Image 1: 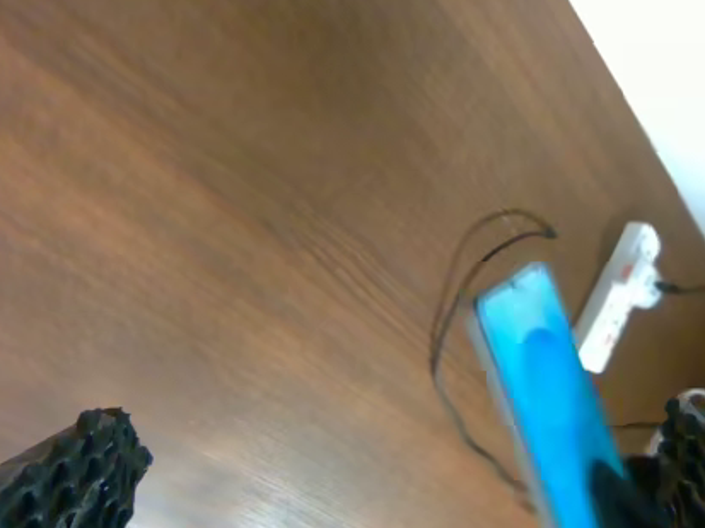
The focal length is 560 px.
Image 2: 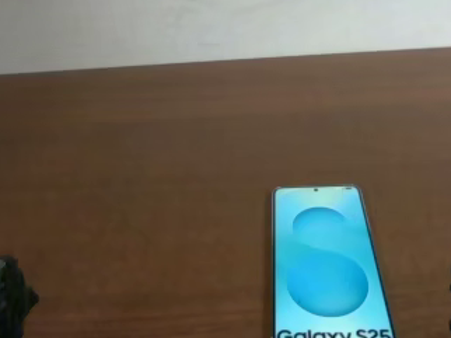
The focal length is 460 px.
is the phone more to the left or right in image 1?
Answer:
Right.
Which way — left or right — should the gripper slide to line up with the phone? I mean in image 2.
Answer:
Right.
